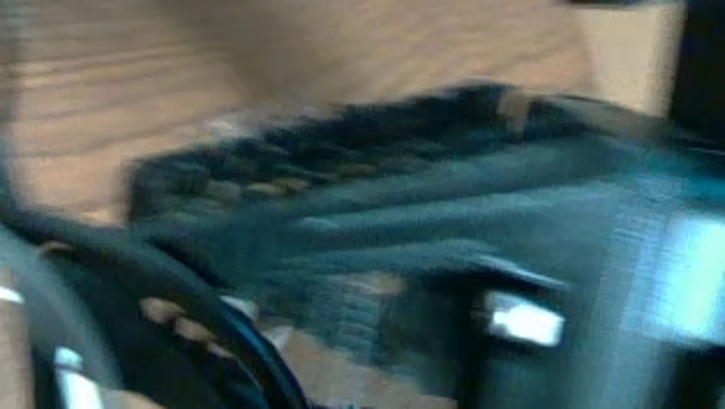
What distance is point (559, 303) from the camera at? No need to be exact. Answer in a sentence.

It's roughly 9 centimeters from the lens.

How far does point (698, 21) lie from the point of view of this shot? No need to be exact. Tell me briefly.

About 14 centimeters from the camera.

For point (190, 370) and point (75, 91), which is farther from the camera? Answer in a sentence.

It would be point (75, 91).

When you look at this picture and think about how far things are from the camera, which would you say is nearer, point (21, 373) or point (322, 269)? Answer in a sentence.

Point (322, 269) is closest.

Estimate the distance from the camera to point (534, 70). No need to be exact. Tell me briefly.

About 71 centimeters from the camera.

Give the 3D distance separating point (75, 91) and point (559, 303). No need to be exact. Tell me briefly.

approx 29 centimeters

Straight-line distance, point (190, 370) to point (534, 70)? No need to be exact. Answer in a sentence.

The distance is about 65 centimeters.

